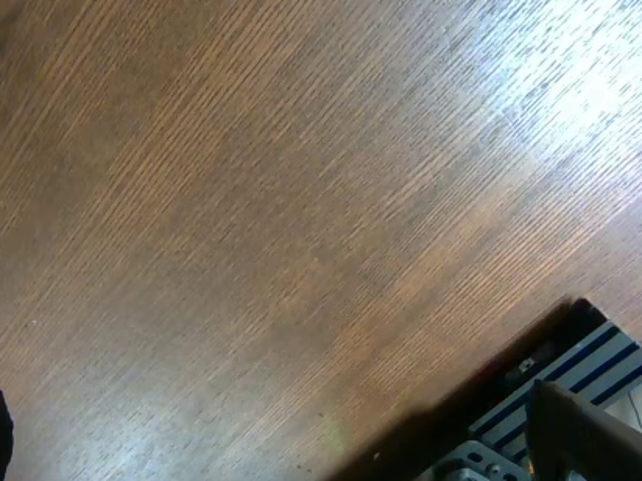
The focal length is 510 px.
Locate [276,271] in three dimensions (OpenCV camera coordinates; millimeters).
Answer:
(-25, 17, 271)

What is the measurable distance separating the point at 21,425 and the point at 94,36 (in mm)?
241

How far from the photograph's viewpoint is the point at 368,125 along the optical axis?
0.24m

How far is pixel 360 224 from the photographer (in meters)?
0.27

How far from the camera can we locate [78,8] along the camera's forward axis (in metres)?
0.19

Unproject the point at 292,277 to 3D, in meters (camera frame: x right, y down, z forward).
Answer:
(-0.016, 0.020, 0.275)

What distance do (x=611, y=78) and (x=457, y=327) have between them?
0.15 metres

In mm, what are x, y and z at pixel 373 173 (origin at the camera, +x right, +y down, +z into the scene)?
(25, -33, 253)

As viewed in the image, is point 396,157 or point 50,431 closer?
point 396,157

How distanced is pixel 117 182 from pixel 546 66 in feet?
0.68

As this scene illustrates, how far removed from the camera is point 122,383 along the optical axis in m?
0.29

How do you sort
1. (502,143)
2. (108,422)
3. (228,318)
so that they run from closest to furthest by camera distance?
(502,143), (228,318), (108,422)

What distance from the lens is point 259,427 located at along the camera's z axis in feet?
1.06

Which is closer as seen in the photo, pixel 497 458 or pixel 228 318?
pixel 228 318

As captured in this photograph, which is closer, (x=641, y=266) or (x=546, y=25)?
(x=546, y=25)

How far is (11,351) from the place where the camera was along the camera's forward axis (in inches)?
10.51

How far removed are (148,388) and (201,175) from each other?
0.464ft

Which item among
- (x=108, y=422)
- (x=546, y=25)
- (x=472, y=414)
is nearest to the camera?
(x=546, y=25)

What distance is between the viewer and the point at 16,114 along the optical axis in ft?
0.68

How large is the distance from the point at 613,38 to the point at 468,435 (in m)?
0.23

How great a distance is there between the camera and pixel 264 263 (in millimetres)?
267

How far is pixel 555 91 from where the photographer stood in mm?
250

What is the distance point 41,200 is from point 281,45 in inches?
5.33
